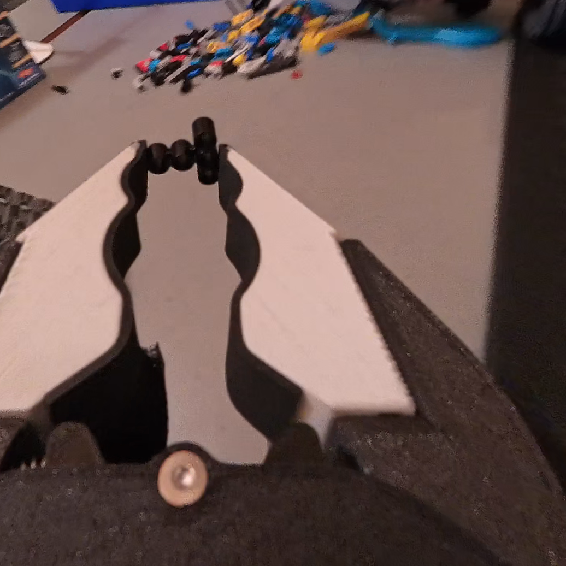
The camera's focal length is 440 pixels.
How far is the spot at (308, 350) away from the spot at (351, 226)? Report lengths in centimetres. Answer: 19.2 centimetres
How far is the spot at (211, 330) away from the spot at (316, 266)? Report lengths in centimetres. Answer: 14.6 centimetres
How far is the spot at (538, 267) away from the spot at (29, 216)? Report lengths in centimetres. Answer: 24.0 centimetres
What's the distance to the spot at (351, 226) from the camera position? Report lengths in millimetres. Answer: 261 millimetres
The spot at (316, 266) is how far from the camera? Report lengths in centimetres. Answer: 9.2 centimetres
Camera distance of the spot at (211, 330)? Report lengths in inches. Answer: 9.0 inches
